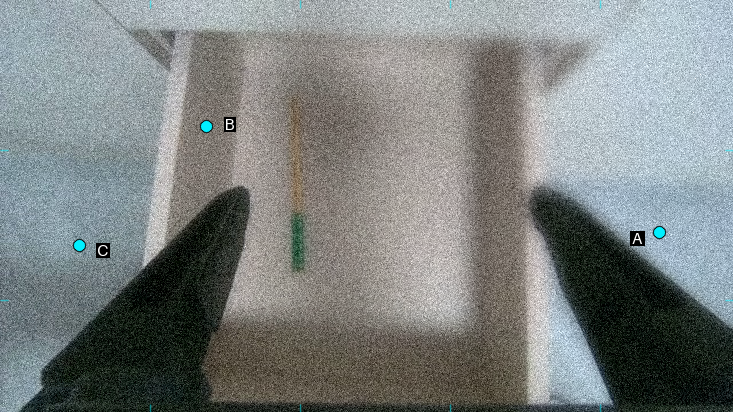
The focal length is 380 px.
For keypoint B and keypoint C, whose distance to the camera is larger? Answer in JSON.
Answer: {"estimate": "keypoint C"}
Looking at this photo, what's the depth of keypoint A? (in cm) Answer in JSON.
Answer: {"estimate_cm": 79.1}
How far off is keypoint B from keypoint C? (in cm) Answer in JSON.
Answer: {"estimate_cm": 65.3}
